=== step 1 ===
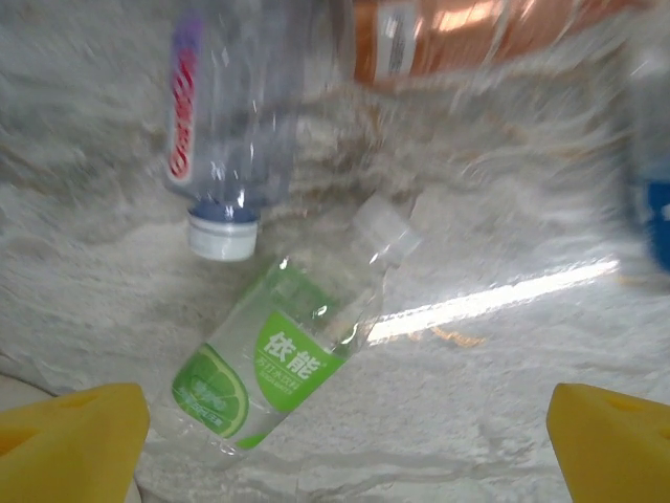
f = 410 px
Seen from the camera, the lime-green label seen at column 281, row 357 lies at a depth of 185 mm.
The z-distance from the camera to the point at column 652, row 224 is 192 mm.
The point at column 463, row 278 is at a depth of 231 mm.
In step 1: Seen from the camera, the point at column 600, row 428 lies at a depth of 75 mm.
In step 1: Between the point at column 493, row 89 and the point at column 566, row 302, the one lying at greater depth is the point at column 566, row 302.
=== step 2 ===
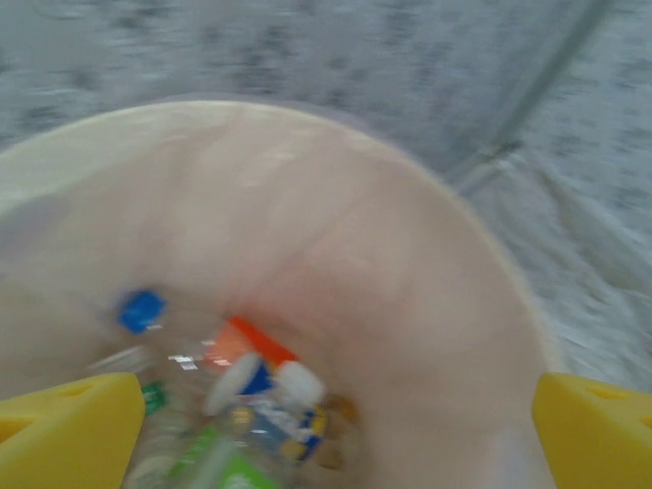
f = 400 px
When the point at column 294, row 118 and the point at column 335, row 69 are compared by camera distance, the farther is the point at column 335, row 69.
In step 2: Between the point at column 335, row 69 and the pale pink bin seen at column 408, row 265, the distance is 138 mm.
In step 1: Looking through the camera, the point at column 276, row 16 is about 174 mm away.
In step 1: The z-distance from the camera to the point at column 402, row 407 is 258 mm.
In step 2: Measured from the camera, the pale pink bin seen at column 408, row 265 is 230 mm away.
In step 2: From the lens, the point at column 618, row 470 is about 66 mm away.
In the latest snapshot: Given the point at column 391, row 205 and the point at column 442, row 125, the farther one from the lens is the point at column 442, row 125.
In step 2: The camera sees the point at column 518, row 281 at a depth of 168 mm.
